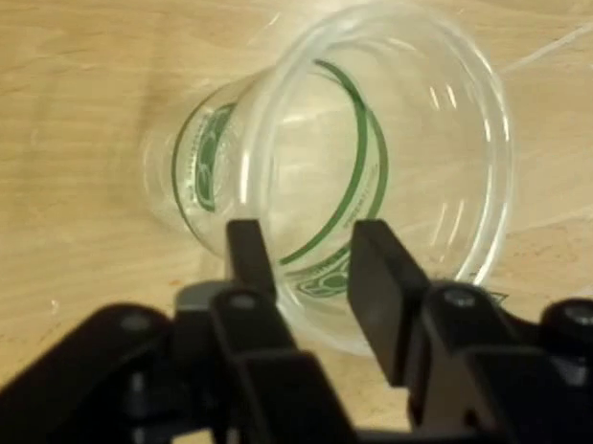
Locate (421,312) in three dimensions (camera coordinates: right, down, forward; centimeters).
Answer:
(2.3, 1.7, 13.6)

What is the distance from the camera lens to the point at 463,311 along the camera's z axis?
0.424 ft

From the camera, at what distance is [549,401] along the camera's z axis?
0.10 m

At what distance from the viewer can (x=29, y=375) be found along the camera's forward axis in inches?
3.92

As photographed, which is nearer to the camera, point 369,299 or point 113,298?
point 369,299

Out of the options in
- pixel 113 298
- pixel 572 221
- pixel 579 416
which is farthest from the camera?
pixel 572 221

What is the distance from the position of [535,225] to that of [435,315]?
0.29 meters

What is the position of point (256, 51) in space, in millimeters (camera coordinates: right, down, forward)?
(-17, -70, 292)

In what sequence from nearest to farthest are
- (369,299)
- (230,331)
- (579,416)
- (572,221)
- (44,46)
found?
1. (579,416)
2. (230,331)
3. (369,299)
4. (44,46)
5. (572,221)

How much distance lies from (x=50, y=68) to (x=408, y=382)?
176 millimetres

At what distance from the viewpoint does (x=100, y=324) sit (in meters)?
0.11

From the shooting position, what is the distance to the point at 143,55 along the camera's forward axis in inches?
10.49

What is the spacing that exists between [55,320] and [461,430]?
0.661ft

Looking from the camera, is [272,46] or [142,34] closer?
[142,34]

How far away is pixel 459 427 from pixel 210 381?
0.04m

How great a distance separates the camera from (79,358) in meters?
0.10

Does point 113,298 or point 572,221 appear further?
point 572,221

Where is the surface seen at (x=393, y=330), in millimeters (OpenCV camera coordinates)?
(20, 23, 151)

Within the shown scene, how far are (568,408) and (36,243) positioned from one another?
0.21 m

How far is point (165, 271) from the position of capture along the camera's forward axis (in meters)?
0.29

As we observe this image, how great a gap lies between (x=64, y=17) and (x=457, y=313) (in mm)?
187

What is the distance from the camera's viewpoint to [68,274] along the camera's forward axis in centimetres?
26.7

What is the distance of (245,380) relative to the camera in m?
0.10
